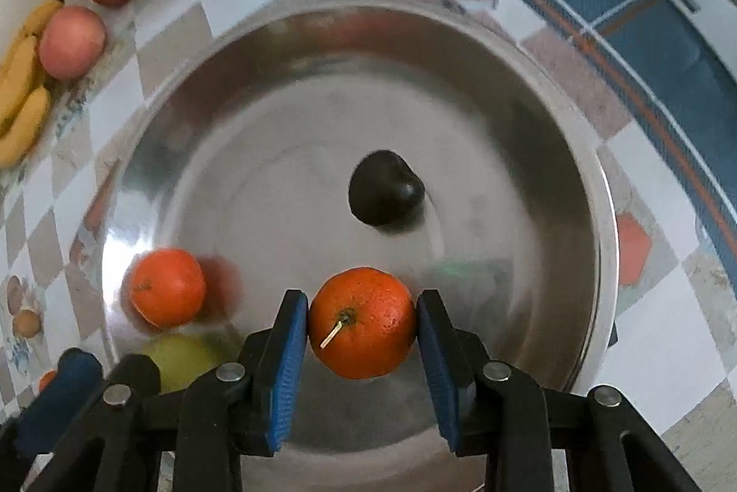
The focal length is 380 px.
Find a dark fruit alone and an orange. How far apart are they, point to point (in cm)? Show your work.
Dark fruit alone: pixel (385, 190), depth ≈ 13.5 cm
Orange: pixel (371, 304), depth ≈ 11.3 cm
Difference across the image ≈ 3.6 cm
Depth difference = 13.5 − 11.3 = 2.2 cm
Straight-line distance = √(difference across the image² + depth difference²) = √(3.6² + 2.2²) = 4.2 cm
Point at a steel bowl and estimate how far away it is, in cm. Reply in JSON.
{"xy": [237, 167], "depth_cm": 18.4}
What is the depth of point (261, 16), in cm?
16.4
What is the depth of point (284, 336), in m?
0.094
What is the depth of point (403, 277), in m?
0.148
